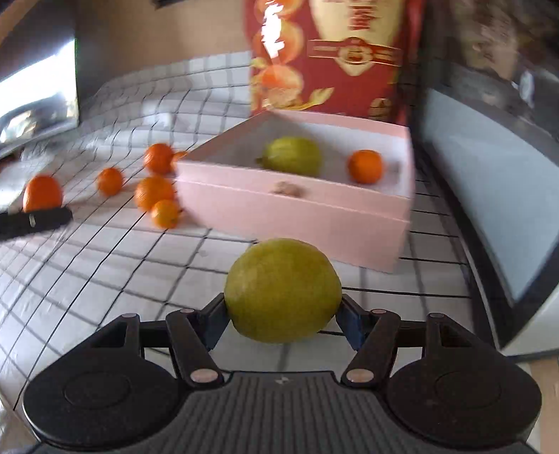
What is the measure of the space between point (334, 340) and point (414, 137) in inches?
13.37

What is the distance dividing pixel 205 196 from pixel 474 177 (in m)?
0.241

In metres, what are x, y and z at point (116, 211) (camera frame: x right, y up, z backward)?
(-0.207, 0.022, -0.291)

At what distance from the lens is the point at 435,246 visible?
21.9 centimetres

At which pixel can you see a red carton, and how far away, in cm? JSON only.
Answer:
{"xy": [329, 54], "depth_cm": 29.2}

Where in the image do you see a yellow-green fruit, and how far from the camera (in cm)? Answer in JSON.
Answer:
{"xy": [283, 291], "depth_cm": 10.6}

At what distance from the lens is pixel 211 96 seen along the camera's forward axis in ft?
1.544

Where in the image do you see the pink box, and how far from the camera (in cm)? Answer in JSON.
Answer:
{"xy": [297, 213], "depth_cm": 19.7}

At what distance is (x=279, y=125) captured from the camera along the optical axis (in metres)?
0.361

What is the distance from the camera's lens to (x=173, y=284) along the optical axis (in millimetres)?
199

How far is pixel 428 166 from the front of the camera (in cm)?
28.6

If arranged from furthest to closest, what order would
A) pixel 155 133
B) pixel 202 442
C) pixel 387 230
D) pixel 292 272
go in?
pixel 155 133 → pixel 387 230 → pixel 292 272 → pixel 202 442

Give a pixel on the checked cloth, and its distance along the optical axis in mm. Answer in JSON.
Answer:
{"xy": [102, 266], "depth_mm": 215}

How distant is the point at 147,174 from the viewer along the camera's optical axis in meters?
0.372

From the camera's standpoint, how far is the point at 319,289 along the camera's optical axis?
110mm

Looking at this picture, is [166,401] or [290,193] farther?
[290,193]

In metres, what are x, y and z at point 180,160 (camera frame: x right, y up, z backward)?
(-0.089, 0.060, -0.221)

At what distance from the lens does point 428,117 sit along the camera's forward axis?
310 mm

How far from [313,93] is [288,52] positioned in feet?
0.237

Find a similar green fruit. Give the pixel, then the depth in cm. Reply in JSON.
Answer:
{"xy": [294, 156], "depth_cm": 26.7}

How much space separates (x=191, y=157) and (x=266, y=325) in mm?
183

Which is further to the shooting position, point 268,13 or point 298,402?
point 268,13

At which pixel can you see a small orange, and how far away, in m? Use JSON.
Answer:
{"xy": [365, 166], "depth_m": 0.289}
